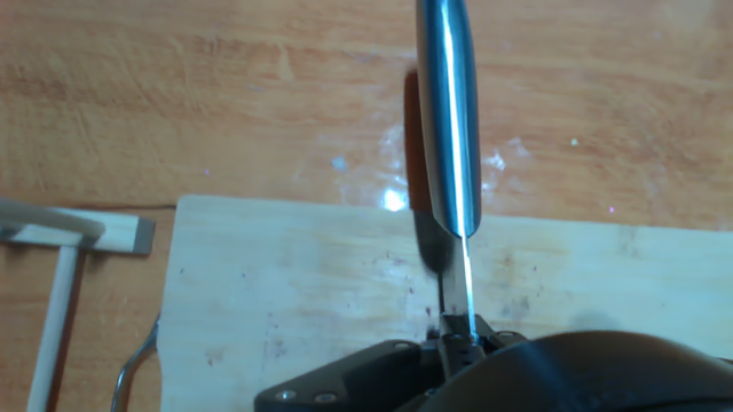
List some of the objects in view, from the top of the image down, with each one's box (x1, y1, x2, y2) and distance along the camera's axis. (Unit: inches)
- light wooden board: [158, 196, 733, 412], 10.6 in
- white hammer: [0, 198, 155, 412], 9.8 in
- curved metal utensil: [111, 314, 160, 412], 10.9 in

